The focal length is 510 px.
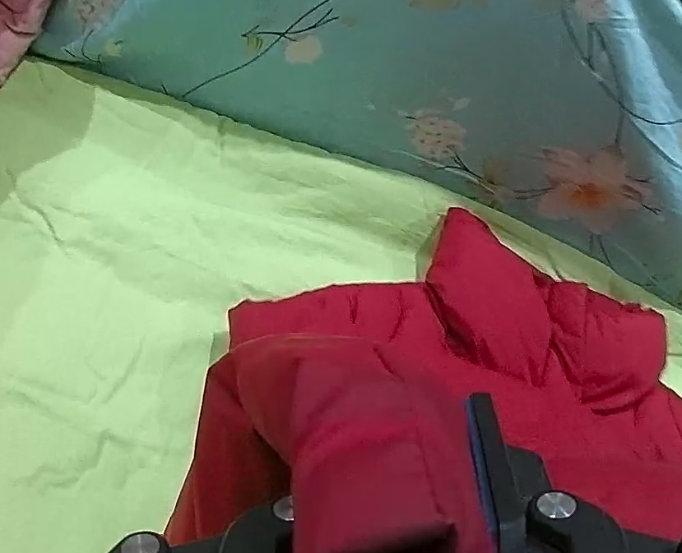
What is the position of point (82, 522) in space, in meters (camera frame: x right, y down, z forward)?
(-0.149, 0.133, 0.232)

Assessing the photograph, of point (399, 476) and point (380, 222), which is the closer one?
point (399, 476)

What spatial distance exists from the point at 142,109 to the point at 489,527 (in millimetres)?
431

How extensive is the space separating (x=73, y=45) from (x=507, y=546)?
0.49 metres

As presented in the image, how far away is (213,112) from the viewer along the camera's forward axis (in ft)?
1.41

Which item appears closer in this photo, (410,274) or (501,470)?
(501,470)

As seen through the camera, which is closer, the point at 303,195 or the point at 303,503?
the point at 303,503

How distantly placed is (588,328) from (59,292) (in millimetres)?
399

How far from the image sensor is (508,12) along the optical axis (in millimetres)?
315

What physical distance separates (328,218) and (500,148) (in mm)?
154

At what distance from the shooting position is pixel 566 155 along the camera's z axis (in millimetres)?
383

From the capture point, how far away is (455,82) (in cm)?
36.4

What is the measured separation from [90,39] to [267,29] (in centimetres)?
17.3

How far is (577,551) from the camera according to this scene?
0.06m

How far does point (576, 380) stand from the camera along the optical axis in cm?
36.3

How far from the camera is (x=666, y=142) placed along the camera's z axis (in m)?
0.34

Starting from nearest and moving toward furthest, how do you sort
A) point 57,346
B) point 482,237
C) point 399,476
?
point 399,476
point 57,346
point 482,237

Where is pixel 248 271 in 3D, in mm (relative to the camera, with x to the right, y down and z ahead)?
(-67, -4, 366)

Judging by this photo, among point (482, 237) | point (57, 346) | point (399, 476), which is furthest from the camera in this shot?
point (482, 237)

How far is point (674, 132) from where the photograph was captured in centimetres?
34.0

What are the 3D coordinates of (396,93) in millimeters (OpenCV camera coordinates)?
(41, -145, 382)

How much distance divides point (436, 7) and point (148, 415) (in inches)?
13.18

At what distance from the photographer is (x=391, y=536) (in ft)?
0.22
